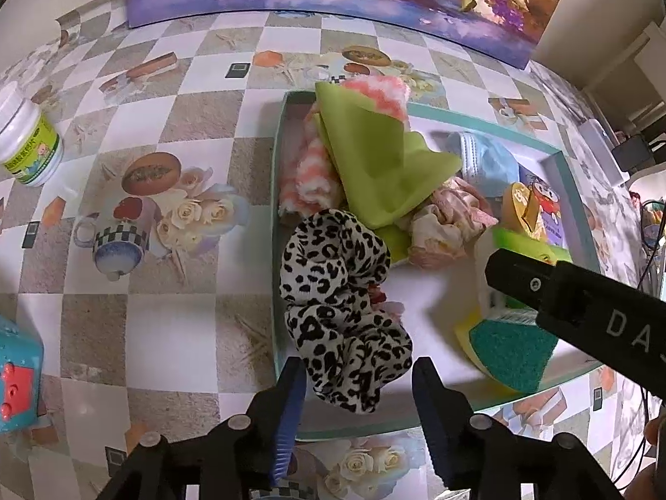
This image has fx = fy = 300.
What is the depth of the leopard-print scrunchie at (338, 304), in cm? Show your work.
Real size: about 10.3 cm
Edge pixels: (318, 212), (369, 413)
Size in pixels = sqrt((369 - 318)^2 + (413 - 212)^2) = 207 px
Distance = focal length * real size / size in pixels = 300 * 10.3 / 207 = 14.9 cm
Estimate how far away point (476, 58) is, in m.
0.31
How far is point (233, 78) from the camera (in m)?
0.21
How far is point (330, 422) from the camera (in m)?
0.17
